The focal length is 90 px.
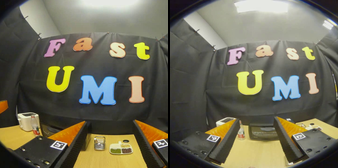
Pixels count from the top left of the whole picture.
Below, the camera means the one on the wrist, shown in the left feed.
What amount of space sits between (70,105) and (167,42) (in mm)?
1358

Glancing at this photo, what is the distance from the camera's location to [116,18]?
4.245 ft

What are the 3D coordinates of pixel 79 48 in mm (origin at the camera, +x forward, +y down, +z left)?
(953, -450, 74)

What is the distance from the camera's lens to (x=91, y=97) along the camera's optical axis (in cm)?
76.8

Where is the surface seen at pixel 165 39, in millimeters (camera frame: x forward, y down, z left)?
(621, -665, -942)

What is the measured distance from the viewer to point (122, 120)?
649 mm

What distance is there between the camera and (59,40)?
3.571ft

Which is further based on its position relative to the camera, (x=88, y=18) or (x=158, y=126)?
(x=88, y=18)

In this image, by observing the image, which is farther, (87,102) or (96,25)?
(96,25)

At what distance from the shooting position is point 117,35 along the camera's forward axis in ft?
2.997

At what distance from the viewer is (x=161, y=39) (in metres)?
0.683

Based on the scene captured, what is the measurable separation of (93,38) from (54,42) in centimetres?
56.7

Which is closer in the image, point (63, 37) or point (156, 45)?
point (156, 45)

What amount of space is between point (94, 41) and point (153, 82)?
2.696 feet

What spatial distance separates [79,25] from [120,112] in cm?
224.6

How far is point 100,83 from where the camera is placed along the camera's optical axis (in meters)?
0.782

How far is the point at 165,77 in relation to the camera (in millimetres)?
594

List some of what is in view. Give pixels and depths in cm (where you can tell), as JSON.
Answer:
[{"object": "small wire basket", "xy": [99, 143]}, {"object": "white divided dish", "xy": [121, 148], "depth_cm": 38.6}]
